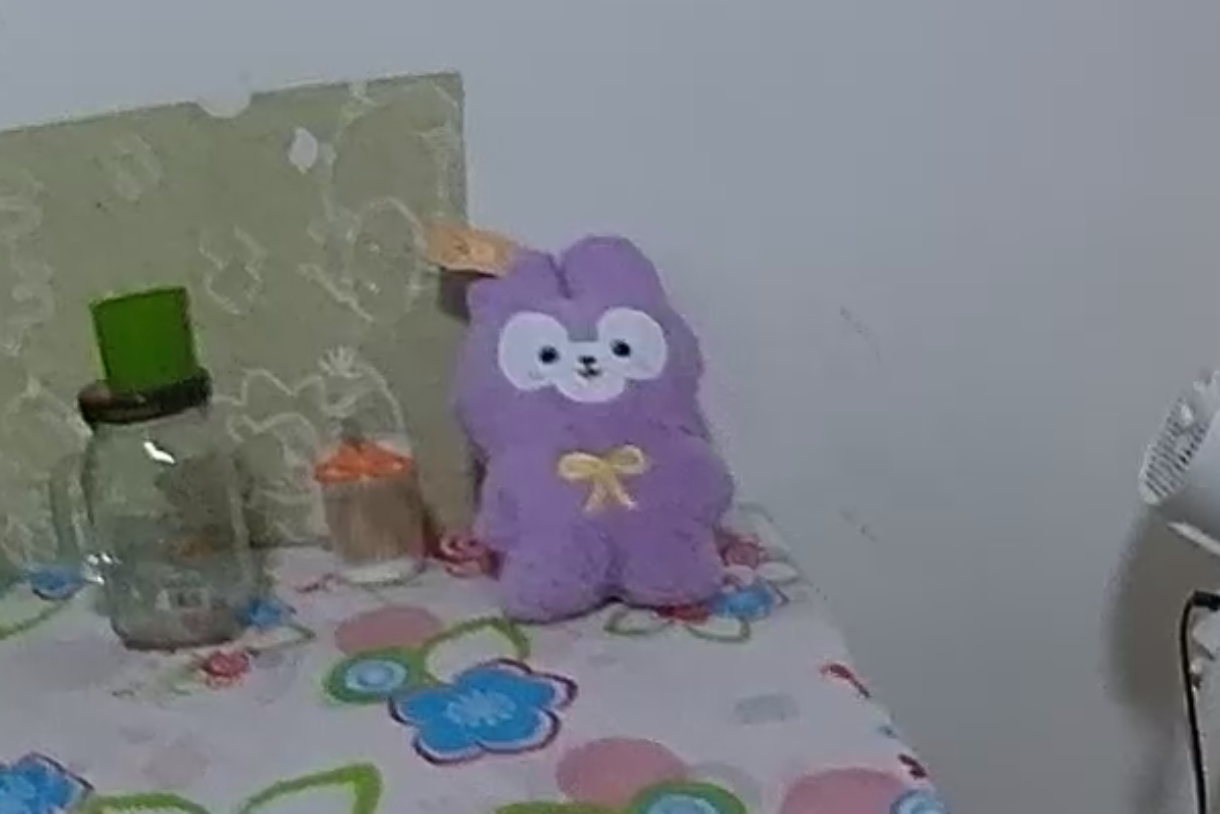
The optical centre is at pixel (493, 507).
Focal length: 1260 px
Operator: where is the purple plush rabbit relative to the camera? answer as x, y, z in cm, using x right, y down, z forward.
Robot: (5.8, -5.9, 65.5)
